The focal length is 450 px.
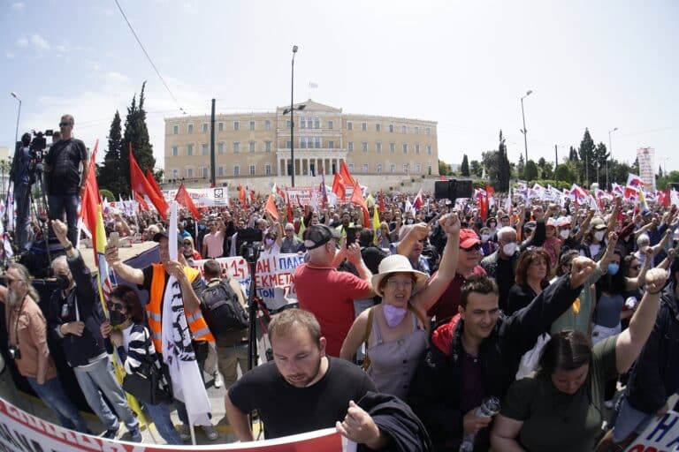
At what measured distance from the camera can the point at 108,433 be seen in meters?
3.58

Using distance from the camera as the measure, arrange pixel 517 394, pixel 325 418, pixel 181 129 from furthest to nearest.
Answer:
1. pixel 181 129
2. pixel 517 394
3. pixel 325 418

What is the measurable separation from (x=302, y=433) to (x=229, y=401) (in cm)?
36

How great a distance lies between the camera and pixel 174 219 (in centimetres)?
272

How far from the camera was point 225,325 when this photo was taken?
3.52 metres

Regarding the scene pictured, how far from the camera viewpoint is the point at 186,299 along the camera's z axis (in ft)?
10.2

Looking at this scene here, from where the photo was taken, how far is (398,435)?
57.8 inches

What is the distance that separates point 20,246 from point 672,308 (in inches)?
156

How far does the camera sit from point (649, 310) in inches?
83.4

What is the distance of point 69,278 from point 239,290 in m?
1.50

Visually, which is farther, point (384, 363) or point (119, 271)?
point (119, 271)

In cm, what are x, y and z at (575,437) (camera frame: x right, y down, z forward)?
(105, 94, 200)

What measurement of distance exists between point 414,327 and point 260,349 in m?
3.40

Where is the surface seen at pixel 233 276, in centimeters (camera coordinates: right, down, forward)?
(-158, 76, 671)

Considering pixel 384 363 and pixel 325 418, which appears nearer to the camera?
pixel 325 418

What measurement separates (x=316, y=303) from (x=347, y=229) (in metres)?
5.25

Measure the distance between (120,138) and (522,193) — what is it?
2052cm

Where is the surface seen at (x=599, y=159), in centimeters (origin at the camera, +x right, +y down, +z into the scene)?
(1720, -441, 2958)

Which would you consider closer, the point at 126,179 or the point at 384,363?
the point at 384,363

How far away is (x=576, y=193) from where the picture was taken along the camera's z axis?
16.4 meters

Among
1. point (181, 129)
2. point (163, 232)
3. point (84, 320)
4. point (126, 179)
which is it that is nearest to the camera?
point (84, 320)

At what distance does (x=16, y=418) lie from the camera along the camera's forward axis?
78.9 inches

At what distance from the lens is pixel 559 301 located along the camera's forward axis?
2.14 meters
